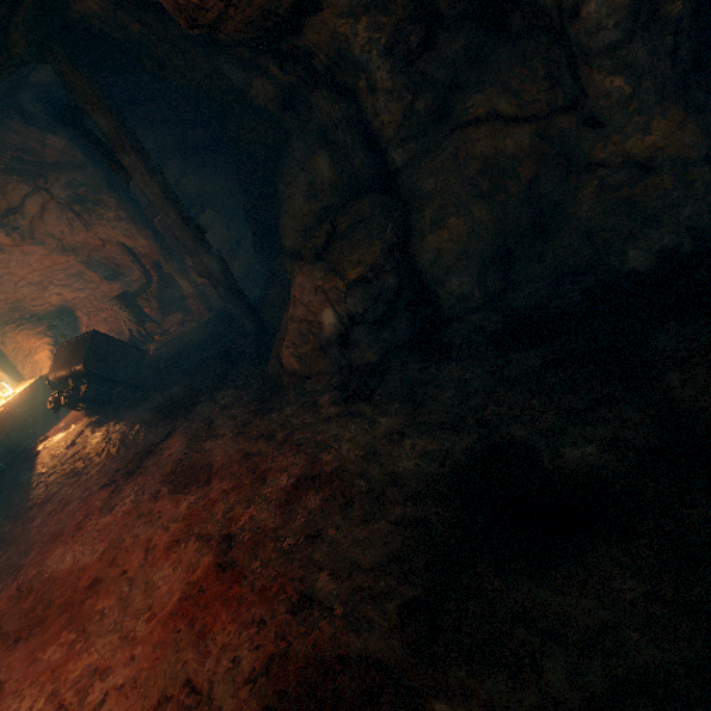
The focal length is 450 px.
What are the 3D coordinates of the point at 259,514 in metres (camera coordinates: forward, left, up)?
(3.65, 0.76, -1.28)

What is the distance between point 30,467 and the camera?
7.98 metres

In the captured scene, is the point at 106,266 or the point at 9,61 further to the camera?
the point at 106,266

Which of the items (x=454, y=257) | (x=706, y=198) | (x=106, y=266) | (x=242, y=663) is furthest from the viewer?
(x=106, y=266)

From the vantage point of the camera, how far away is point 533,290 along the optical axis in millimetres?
4353

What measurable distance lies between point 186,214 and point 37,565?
14.9 ft

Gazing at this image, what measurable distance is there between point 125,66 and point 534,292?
6697 millimetres

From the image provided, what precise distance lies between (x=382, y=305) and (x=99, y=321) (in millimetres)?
9890

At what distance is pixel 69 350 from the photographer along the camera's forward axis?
8729mm

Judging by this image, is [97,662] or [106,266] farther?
[106,266]

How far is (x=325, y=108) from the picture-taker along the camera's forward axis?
5319 millimetres

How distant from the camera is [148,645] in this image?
3.17 metres

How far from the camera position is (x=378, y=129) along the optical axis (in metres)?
4.87

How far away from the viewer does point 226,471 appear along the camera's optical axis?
4.53 meters

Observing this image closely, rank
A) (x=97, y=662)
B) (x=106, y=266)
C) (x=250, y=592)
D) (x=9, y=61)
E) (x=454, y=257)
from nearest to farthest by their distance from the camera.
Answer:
(x=250, y=592)
(x=97, y=662)
(x=454, y=257)
(x=9, y=61)
(x=106, y=266)

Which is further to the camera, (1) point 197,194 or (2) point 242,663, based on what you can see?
(1) point 197,194

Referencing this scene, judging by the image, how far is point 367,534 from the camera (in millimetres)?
3038

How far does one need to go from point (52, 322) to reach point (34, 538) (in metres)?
7.52

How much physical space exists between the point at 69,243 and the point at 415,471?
11.7 metres

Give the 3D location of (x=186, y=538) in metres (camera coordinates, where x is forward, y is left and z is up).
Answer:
(3.93, 1.44, -1.57)

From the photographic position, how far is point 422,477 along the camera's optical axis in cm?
321

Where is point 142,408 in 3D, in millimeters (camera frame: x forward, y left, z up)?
(7166, 3304, -821)

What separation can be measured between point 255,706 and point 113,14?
6.76 meters
